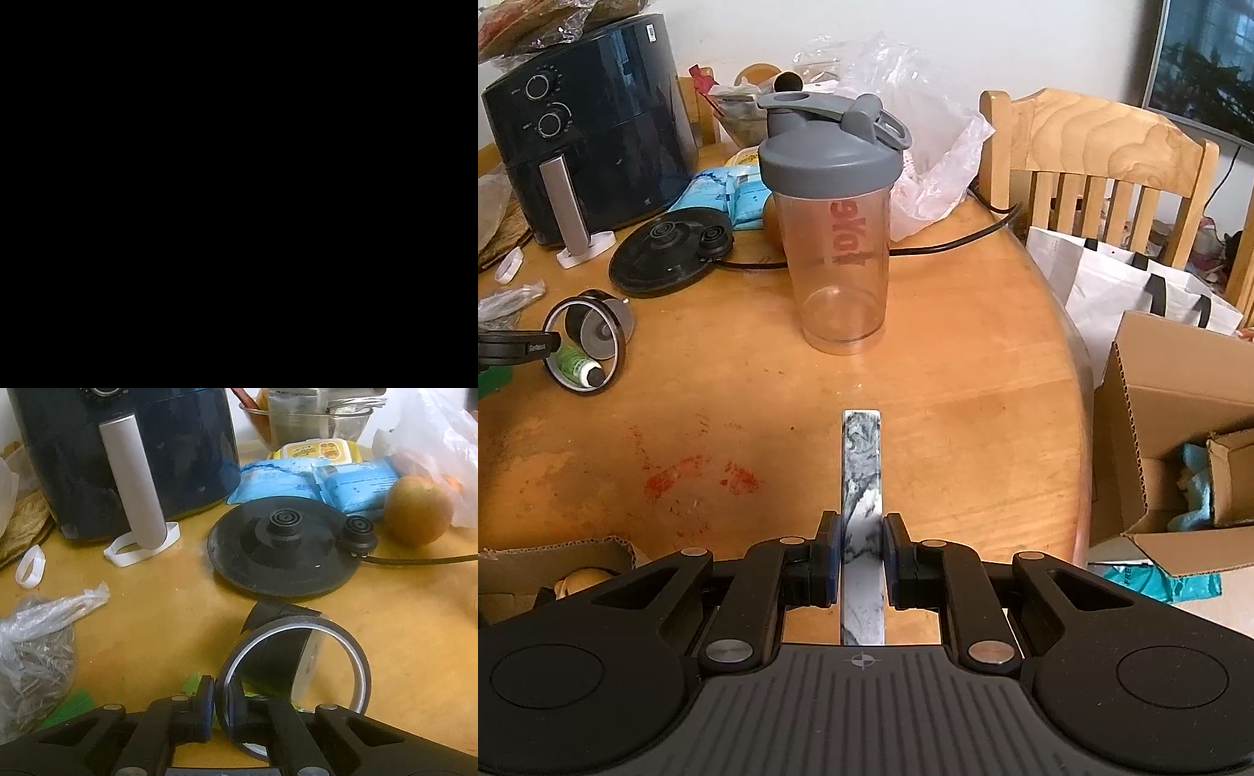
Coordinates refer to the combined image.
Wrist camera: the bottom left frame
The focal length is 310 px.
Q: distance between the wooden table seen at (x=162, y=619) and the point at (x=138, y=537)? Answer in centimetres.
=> Straight line: 8.3 cm.
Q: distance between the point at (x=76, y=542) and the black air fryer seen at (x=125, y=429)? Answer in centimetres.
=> Straight line: 20.3 cm.
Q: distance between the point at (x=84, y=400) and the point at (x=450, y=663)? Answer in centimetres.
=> Straight line: 39.0 cm.
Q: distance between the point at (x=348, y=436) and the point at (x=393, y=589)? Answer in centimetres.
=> Straight line: 28.3 cm.
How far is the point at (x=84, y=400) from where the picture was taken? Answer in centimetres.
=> It's roughly 23.0 cm from the lens.
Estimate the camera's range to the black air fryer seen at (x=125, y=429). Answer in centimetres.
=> The camera is 22.4 cm from the black air fryer seen at (x=125, y=429).
